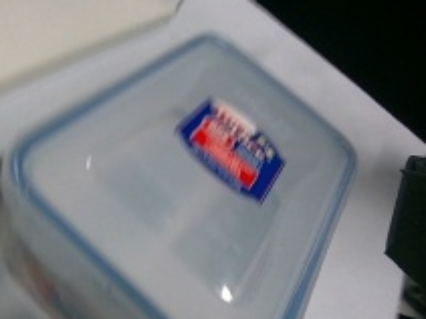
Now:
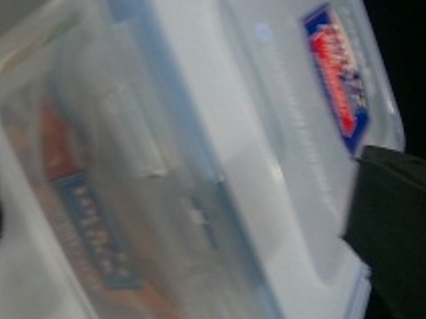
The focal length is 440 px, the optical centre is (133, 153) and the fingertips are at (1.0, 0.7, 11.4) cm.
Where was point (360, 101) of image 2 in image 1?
[262, 154]
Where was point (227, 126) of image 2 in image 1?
[112, 234]
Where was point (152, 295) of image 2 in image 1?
out of view
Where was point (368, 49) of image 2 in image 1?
[277, 104]
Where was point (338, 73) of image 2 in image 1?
[229, 146]
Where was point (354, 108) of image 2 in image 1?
[254, 163]
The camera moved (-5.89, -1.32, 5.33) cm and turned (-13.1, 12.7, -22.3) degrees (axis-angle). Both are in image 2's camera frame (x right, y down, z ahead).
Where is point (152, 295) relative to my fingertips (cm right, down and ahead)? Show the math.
Match in image 1: out of view, so can't triangulate
Depth by eye ≈ 11.1 cm
Right of the camera = (x - centre x) · depth / focal length = (152 - 133) · 11.1 / 440 = 0.5 cm
Down from the camera = (y - centre y) · depth / focal length = (295 - 153) · 11.1 / 440 = 3.6 cm
From the fingertips = (right, down, depth) - fingertips = (0.5, 3.6, 11.1) - (1.0, 0.7, 11.4) = (-0.5, 2.9, -0.3) cm
Would closing now pinch that exact spot? no
